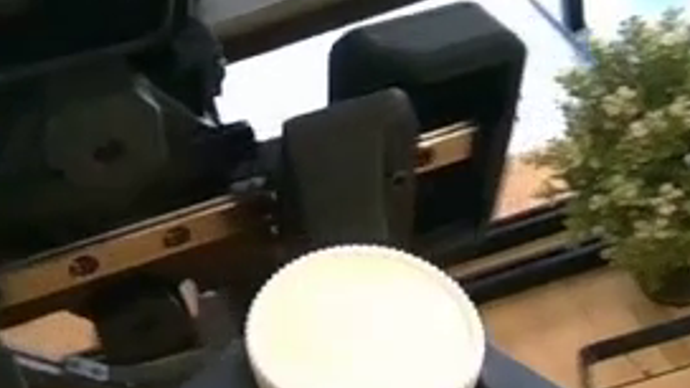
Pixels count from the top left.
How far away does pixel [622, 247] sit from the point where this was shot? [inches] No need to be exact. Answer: 21 inches
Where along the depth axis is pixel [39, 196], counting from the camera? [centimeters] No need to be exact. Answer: 15 centimeters
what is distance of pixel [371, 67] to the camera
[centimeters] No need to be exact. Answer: 17 centimeters
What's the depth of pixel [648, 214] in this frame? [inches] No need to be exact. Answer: 20 inches
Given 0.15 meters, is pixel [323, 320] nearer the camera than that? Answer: Yes
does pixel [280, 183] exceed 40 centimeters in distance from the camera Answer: No
